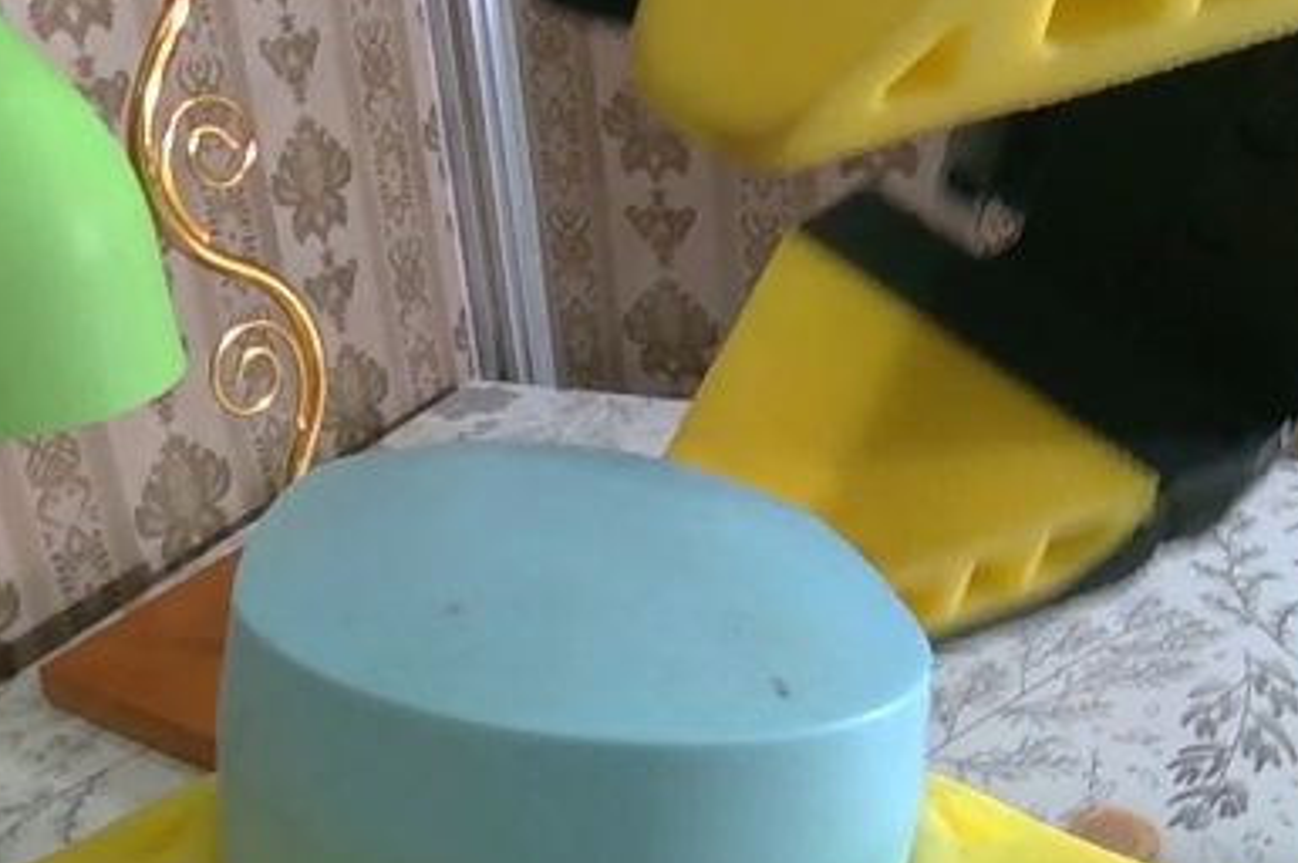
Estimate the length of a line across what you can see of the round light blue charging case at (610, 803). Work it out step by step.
Real size ≈ 3.6 cm
Edges: (219, 768), (911, 830)
Size in the image = √((911 - 219)² + (830 - 768)²) = 695 px
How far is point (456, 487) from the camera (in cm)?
8.8
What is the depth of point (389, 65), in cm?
79.8
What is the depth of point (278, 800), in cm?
6.3
